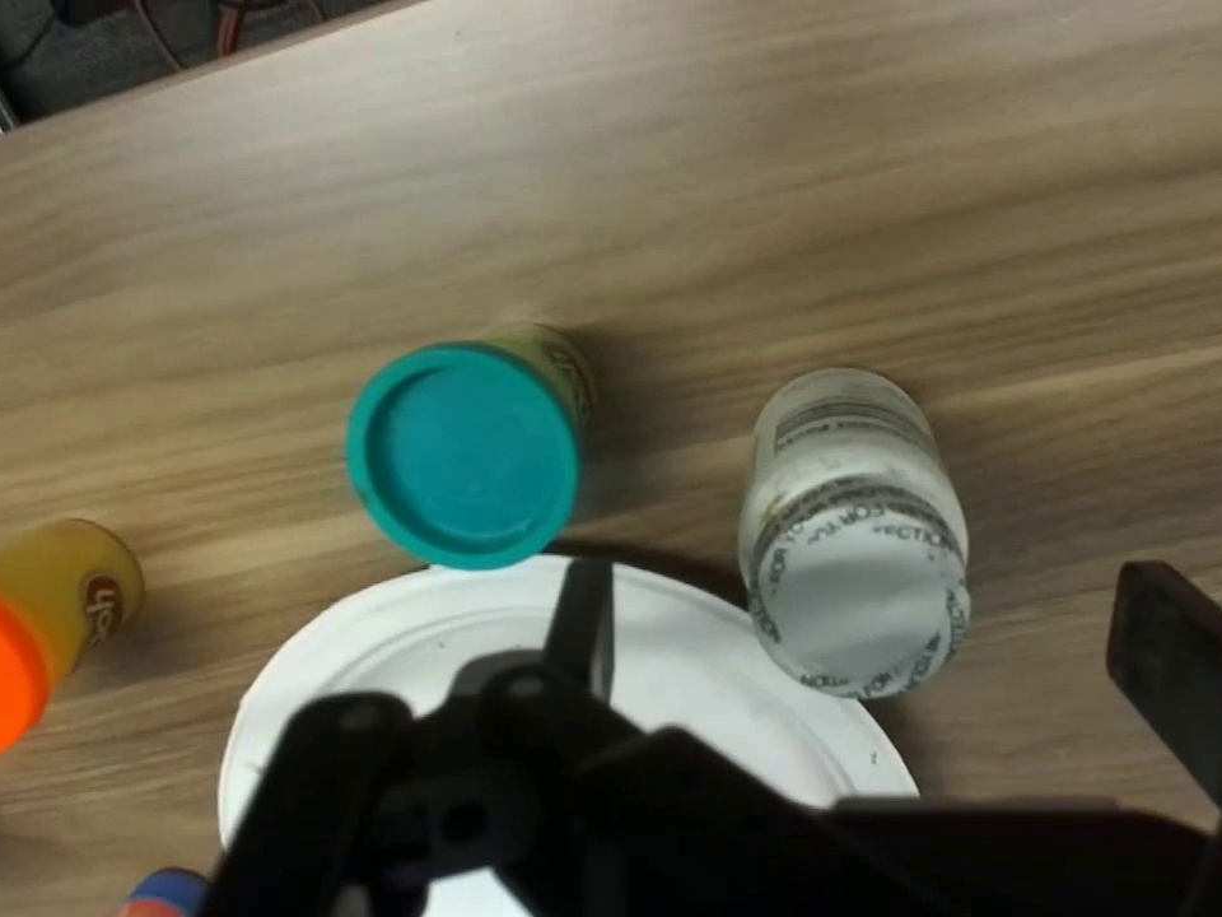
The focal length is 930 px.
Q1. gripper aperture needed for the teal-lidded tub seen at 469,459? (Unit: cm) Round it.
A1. 5 cm

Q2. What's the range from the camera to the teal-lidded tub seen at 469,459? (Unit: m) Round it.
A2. 0.20 m

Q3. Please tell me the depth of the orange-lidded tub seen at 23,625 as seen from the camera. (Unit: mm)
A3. 234 mm

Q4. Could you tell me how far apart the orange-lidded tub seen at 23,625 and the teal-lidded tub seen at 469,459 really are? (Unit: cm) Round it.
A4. 13 cm

